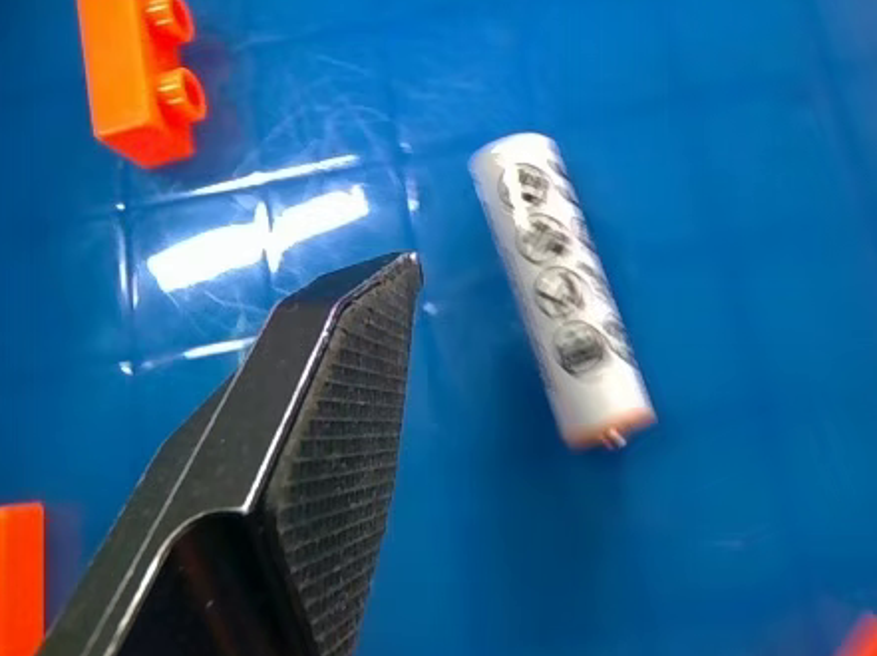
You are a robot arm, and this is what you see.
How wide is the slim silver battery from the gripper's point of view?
roughly 1.4 cm
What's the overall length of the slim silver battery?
roughly 5.2 cm
